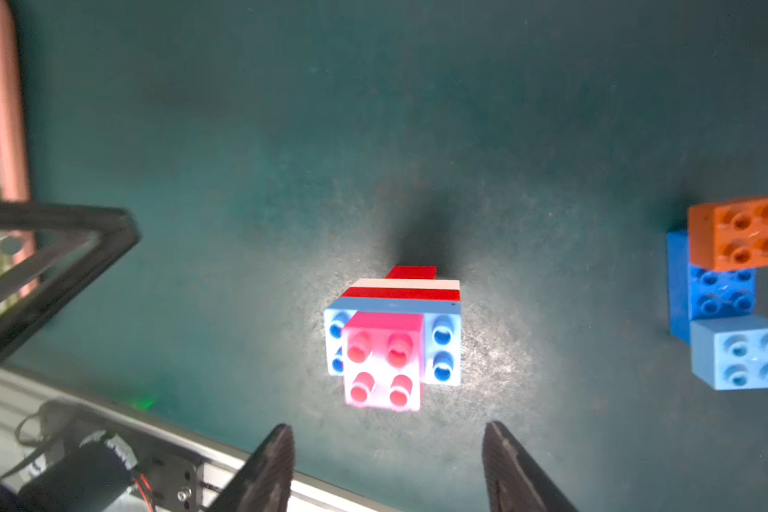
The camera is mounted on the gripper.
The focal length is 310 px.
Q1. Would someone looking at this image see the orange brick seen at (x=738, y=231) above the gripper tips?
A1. yes

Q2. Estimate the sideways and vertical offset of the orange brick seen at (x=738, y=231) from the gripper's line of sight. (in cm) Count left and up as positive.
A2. [-17.9, 3.6]

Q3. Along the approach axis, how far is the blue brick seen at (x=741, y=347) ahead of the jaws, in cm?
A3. 6.7

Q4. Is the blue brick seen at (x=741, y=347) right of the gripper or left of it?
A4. right

